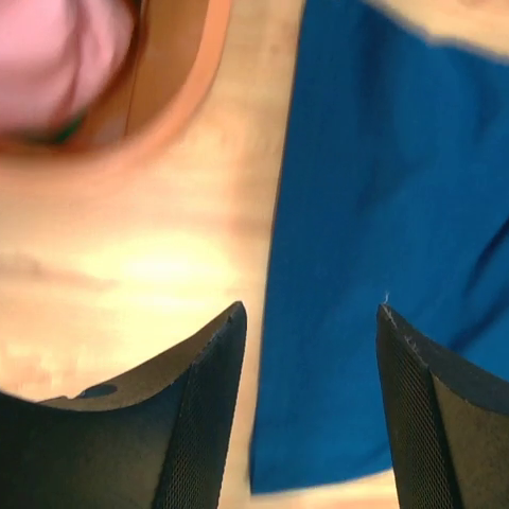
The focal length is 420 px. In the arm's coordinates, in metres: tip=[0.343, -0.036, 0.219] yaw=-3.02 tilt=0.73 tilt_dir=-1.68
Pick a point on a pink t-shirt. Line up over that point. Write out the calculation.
Pink t-shirt: at (44, 57)
Going straight down, the gripper lands at: (263, 245)
Gap right in the image ≈ -0.122 m
Gap up in the image ≈ 0.114 m
Image right, in the arm's axes = (cos(yaw), sin(yaw)) = (cos(-3.02), sin(-3.02)) = (-0.993, -0.121)
Image up, in the arm's axes = (-sin(yaw), cos(yaw)) = (0.121, -0.993)
Move = gap right × image right + gap up × image up = -0.122 × (-0.993, -0.121) + 0.114 × (0.121, -0.993) = (0.135, -0.098) m
Goal = tip + move = (0.343, -0.036) + (0.135, -0.098) = (0.478, -0.134) m
Distance to move = √(0.135² + (-0.098)²) = 0.167 m
Lined up before moving (within 0.02 m)? 0.167 ≥ 0.02, so no
